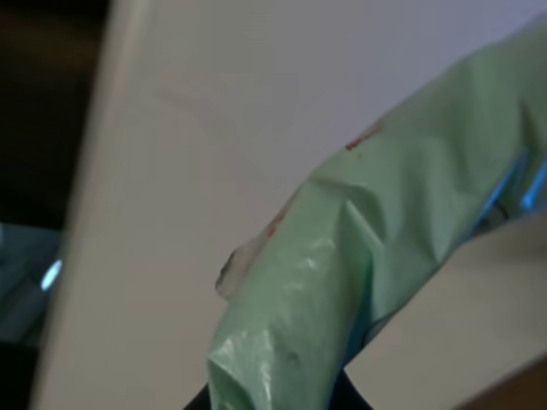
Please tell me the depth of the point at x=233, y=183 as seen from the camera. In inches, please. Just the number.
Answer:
9.4
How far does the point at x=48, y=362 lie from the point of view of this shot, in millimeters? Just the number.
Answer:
416
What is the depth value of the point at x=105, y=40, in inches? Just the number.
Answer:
9.7
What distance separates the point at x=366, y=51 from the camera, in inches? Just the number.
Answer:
7.2
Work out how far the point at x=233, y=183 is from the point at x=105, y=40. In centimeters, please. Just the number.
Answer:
13.0
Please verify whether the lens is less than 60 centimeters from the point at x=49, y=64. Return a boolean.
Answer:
True
